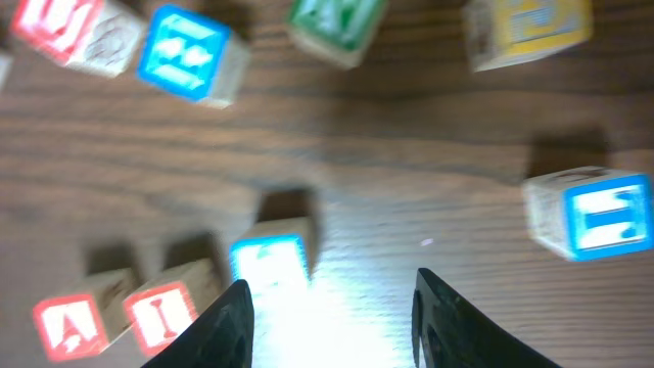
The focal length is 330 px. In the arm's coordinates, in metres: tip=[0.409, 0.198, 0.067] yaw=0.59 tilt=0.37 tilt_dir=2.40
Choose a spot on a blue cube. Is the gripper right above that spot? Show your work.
Blue cube: at (268, 268)
Where the gripper would land: (337, 241)
Offset right in the image: about -0.028 m
Offset up in the image: about -0.004 m
Image right, in the arm's axes = (cos(yaw), sin(yaw)) = (cos(0.59), sin(0.59)) = (0.831, 0.556)
Image up, in the arm's axes = (-sin(yaw), cos(yaw)) = (-0.556, 0.831)
Move = offset right * image right + offset up * image up = -0.028 * (0.831, 0.556) + (-0.004) * (-0.556, 0.831) = (-0.021, -0.019) m
Goal = tip + move = (0.409, 0.198) + (-0.021, -0.019) = (0.388, 0.179) m
Length of the move = sqrt((-0.021)^2 + (-0.019)^2) = 0.028 m
Lined up (within 0.02 m)? 0.028 >= 0.02, so no
